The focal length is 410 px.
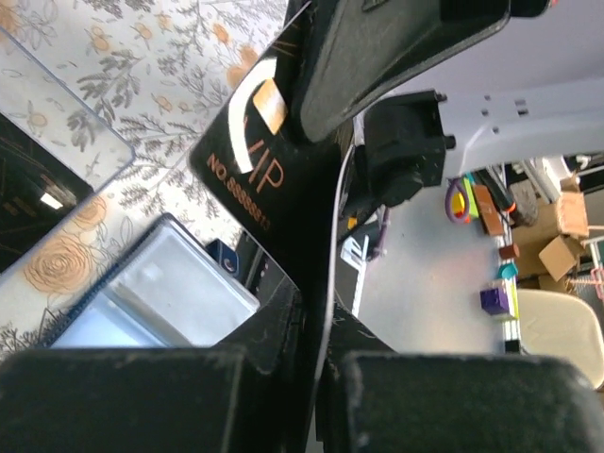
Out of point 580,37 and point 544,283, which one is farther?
point 544,283

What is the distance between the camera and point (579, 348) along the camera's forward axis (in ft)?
4.11

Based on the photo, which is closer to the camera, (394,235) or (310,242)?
(310,242)

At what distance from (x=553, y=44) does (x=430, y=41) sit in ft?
1.94

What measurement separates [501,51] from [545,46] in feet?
0.19

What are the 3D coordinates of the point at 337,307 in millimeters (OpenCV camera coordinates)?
(10, 22, 108)

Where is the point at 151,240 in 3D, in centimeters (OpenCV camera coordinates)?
(-10.3, 0.9, 27.9)

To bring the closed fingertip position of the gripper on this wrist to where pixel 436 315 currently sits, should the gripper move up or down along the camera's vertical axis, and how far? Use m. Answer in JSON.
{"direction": "down", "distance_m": 0.103}

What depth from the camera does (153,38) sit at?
0.36m

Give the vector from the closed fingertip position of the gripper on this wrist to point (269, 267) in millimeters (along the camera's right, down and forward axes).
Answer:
(-31, 17, 224)

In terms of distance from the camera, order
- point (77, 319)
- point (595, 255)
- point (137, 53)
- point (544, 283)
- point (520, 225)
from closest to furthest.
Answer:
1. point (77, 319)
2. point (137, 53)
3. point (520, 225)
4. point (544, 283)
5. point (595, 255)

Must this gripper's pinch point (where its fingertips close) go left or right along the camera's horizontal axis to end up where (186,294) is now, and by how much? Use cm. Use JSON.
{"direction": "left", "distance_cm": 8.2}

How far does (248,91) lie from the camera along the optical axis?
3.55 inches

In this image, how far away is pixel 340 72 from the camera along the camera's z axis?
102 millimetres

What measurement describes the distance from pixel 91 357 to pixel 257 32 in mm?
498

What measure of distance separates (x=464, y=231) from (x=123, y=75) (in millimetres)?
600

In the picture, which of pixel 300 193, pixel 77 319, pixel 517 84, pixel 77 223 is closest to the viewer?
pixel 300 193

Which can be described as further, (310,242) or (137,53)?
(137,53)

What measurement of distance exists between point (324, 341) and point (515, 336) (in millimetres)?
740

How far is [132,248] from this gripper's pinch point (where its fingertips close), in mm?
185

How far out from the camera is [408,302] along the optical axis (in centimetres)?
51.6

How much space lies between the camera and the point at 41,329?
0.24 m

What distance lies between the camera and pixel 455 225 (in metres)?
0.70

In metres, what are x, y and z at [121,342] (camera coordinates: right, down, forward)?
(-0.114, 0.073, 0.257)

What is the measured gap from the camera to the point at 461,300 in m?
0.63

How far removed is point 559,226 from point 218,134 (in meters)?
3.22

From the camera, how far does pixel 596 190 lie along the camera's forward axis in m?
4.05
